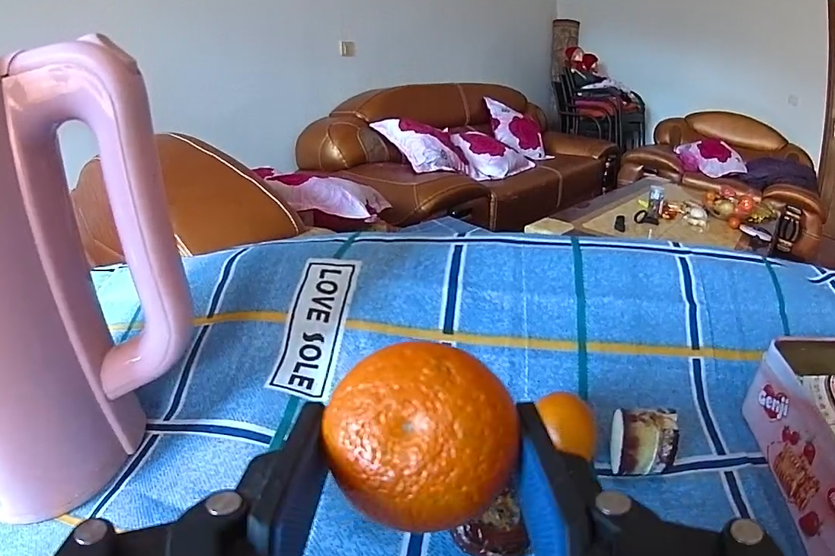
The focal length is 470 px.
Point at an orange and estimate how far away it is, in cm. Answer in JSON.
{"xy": [420, 429], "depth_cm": 9.5}
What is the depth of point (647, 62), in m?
3.411
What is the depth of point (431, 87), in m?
2.669
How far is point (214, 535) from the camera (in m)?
0.065
